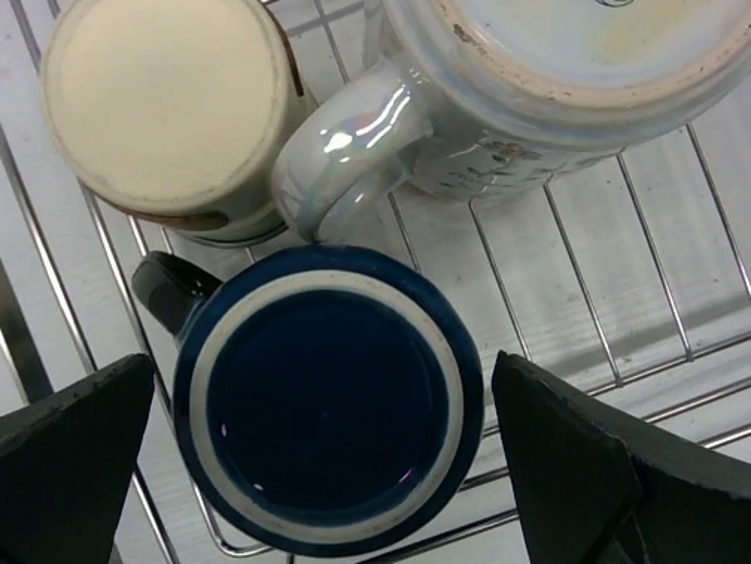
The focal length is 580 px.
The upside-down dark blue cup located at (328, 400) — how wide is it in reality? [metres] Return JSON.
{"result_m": 0.079}

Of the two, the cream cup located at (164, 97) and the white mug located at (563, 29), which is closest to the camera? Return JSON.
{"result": "white mug"}

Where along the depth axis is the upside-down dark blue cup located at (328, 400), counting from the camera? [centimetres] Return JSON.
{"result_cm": 14.7}

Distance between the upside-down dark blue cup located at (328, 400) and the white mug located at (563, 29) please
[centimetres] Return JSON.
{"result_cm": 9.8}

